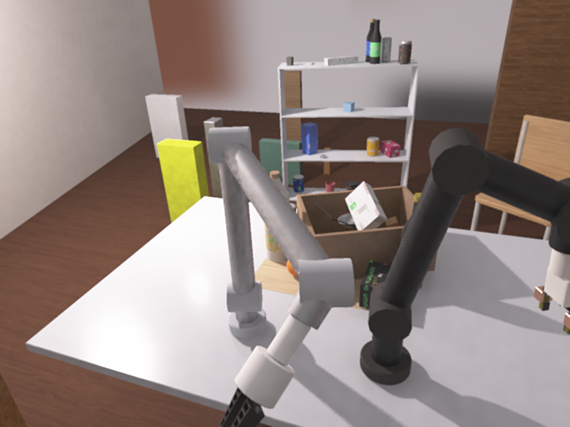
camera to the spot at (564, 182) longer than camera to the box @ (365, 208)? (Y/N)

N

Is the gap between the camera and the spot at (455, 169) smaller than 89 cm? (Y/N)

Y

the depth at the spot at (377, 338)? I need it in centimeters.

94.2 cm

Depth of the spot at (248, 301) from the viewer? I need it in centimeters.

106.6 cm

